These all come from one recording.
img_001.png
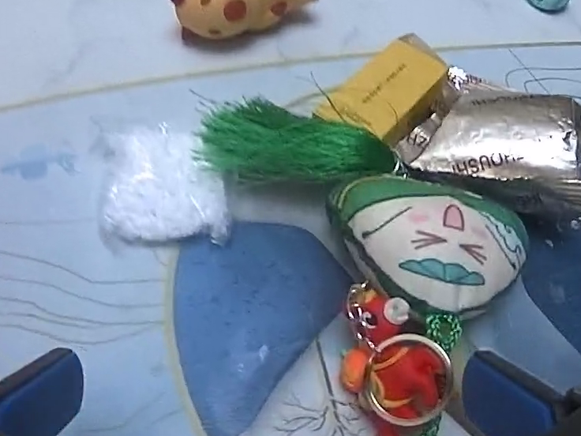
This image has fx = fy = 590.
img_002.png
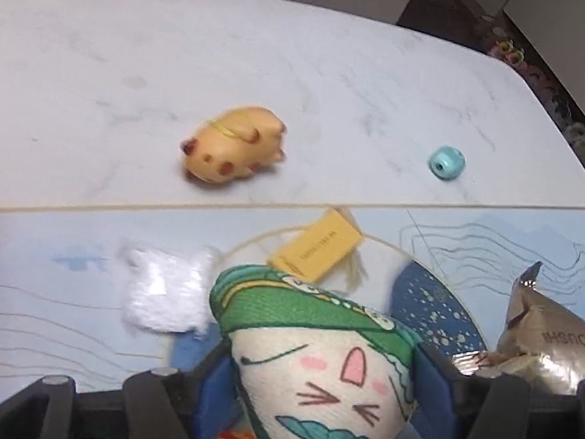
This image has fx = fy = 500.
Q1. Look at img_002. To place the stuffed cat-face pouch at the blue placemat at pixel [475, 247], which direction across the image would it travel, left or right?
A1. right

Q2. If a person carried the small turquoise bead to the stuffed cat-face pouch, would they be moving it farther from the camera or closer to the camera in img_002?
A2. closer

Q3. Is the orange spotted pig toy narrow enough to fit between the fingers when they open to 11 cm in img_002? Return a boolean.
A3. true

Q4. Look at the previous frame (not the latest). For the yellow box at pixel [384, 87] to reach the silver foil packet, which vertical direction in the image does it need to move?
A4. down

